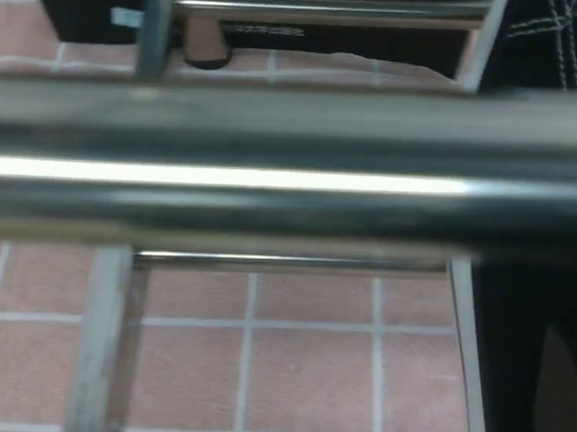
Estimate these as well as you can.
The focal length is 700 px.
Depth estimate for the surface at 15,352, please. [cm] ~26.0 centimeters
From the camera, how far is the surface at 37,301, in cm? ~26.9 centimeters
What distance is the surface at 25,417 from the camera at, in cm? ~24.8 centimeters
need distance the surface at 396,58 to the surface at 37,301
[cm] ~18.4 centimeters
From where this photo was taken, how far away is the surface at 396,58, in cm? ~31.9 centimeters
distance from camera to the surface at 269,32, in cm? ~31.7 centimeters
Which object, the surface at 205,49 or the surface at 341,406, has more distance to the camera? the surface at 205,49
